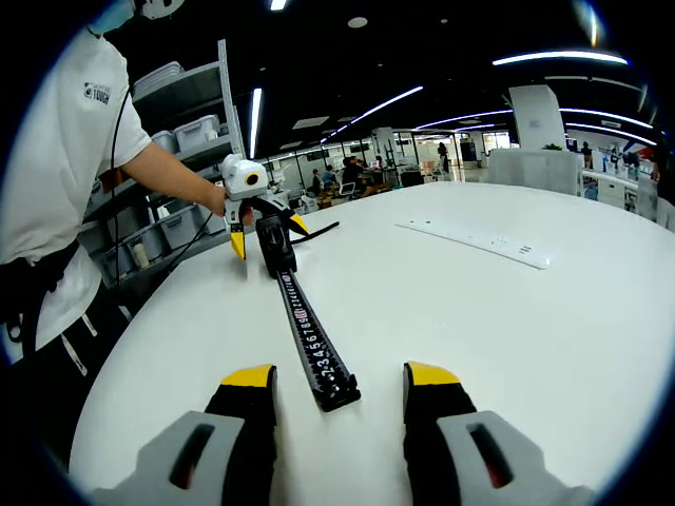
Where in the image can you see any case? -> <276, 248>
